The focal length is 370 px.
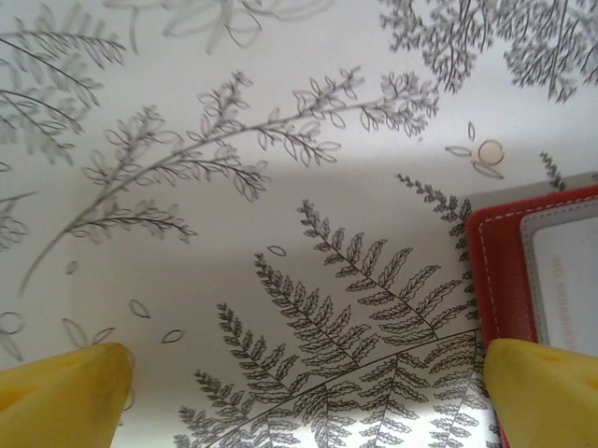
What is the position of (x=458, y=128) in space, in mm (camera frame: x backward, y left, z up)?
(-104, -45, 28)

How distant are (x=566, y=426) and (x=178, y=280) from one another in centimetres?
9.5

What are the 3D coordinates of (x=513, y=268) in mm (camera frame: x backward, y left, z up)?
(-102, -59, -12)

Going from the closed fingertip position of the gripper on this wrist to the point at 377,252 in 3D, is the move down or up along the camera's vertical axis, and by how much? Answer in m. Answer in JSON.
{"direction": "up", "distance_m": 0.026}

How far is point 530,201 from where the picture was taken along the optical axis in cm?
10.0

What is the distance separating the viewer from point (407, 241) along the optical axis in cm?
10.6

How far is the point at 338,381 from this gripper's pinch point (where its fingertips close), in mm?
20

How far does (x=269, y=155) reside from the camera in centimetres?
10.3

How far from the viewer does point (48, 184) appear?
0.330 feet

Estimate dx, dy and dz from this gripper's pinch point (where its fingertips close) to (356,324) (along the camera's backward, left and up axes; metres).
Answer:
(-0.013, -0.014, 0.005)

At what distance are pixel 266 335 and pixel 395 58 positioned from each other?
8.8 cm

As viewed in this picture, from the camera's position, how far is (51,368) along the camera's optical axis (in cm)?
7.6

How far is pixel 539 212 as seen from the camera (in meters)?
0.10

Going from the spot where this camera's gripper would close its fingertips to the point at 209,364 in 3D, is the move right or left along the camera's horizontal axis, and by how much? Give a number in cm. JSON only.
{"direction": "left", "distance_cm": 2.9}

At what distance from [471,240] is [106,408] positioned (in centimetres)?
10.3

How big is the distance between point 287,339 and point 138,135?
71 mm

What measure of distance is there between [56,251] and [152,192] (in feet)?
0.10

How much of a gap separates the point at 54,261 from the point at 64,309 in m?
0.01

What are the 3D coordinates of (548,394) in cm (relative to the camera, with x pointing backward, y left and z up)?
(-7.2, -4.9, -3.4)

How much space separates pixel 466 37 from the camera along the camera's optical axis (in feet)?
0.34

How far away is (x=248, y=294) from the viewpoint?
0.344 ft

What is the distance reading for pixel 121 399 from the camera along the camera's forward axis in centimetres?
9.0
